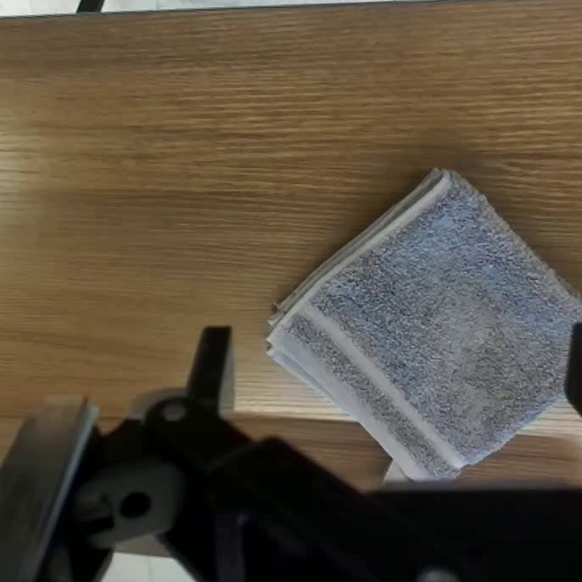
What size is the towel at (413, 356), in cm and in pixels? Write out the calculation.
Physical size ≈ 17.0 cm
Edge pixels: (352, 415), (527, 248)
Apparent size = √((527 - 352)² + (415 - 248)²) = 242 px
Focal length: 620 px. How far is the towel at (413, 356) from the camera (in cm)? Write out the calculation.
Depth = focal length × physical size / apparent size = 620 × 17.0 / 242 = 43.6 cm
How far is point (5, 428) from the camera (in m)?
0.54
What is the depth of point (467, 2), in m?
0.35
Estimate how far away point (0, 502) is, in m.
0.09
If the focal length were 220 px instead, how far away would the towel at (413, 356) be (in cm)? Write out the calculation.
Depth = focal length × physical size / apparent size = 220 × 17.0 / 242 = 15.5 cm
